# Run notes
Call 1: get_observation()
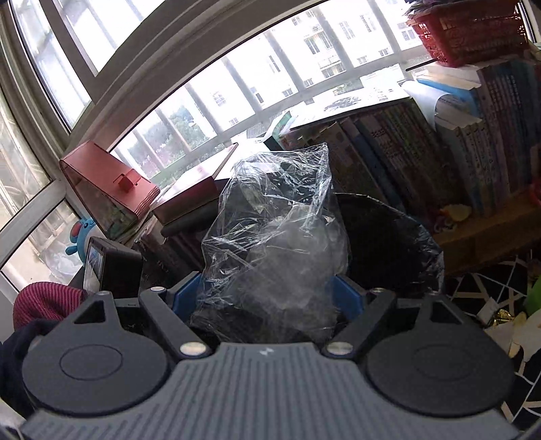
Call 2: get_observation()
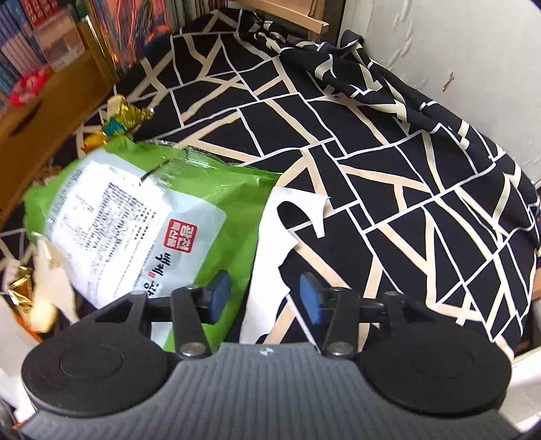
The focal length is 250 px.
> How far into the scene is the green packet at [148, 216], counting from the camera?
About 14.8 cm
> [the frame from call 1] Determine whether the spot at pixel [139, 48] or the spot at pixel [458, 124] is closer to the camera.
The spot at pixel [458, 124]
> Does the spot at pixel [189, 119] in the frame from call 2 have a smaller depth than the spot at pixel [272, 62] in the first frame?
Yes
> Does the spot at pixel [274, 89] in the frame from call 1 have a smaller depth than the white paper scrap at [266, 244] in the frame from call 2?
No
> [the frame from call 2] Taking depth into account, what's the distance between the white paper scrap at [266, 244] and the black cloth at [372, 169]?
About 12.2 cm
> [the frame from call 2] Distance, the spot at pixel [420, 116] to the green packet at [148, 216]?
About 25.4 cm
